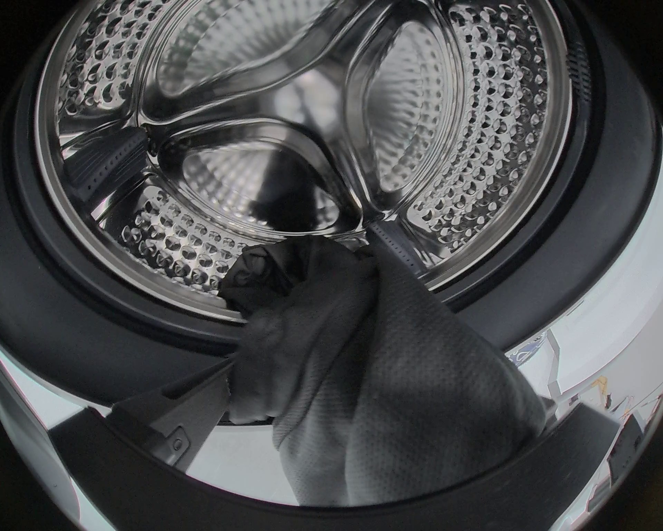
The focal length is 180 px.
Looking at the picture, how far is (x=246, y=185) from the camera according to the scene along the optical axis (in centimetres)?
25.7

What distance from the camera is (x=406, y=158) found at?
0.264 metres

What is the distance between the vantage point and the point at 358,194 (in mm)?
288

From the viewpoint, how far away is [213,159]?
8.36 inches

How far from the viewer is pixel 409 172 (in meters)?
0.278

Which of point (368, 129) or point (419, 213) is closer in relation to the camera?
point (368, 129)

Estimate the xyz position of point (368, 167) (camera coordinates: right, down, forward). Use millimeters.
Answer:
(57, -152, 255)

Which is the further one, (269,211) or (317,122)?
(269,211)

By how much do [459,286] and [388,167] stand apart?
8.95 inches

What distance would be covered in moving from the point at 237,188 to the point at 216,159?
0.057 metres

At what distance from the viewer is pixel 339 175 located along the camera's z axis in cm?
25.5

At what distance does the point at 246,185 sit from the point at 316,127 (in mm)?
141

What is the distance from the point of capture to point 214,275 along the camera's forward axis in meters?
0.217

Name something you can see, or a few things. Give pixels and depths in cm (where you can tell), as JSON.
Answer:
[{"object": "mesh-weave garment", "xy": [386, 387]}, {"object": "drum", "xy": [276, 104], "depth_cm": 16.5}]

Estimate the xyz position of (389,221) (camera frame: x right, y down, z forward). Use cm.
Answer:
(10.7, -8.1, 31.8)

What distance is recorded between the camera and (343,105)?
0.176 m

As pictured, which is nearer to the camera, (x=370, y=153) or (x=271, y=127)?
(x=271, y=127)

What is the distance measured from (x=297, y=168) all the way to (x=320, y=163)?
0.035 meters
